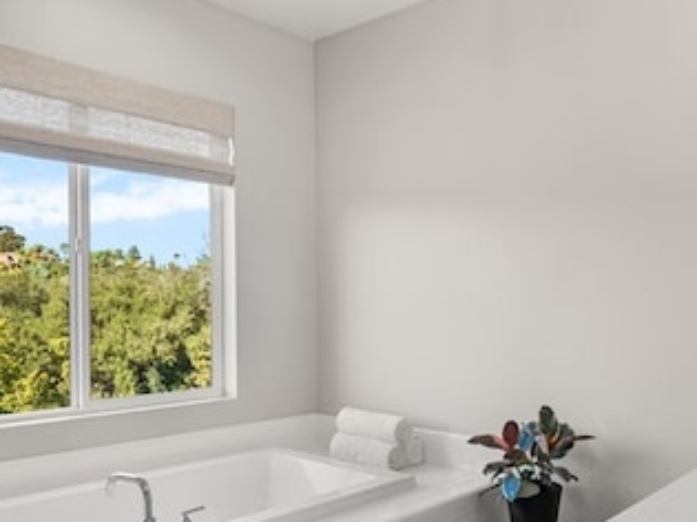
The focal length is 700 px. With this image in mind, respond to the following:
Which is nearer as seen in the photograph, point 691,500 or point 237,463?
point 691,500

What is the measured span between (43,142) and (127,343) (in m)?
0.94

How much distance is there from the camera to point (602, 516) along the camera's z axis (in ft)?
8.89

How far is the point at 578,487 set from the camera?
9.15 ft

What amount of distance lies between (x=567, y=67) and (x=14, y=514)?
2723 mm

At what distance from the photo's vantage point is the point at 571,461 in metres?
2.81

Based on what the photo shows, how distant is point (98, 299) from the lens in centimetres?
309

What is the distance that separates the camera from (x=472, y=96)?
127 inches

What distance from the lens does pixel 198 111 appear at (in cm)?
338

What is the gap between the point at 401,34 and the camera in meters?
3.53

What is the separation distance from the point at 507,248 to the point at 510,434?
2.73 feet

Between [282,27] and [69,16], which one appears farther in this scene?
[282,27]

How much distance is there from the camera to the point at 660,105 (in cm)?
265

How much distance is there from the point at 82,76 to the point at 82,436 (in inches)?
58.5

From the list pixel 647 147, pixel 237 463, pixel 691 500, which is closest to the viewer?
pixel 691 500

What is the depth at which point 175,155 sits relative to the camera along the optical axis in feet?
10.8

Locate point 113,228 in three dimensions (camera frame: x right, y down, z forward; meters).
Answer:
(-1.05, -0.14, 3.17)

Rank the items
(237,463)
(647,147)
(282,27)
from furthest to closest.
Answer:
(282,27)
(237,463)
(647,147)

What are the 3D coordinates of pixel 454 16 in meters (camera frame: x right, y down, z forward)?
(0.50, -1.13, 3.32)

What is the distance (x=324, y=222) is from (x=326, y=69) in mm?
832

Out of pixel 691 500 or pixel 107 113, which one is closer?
pixel 691 500

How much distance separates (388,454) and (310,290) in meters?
1.13

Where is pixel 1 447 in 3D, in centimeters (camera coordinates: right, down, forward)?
(-131, 71, 265)
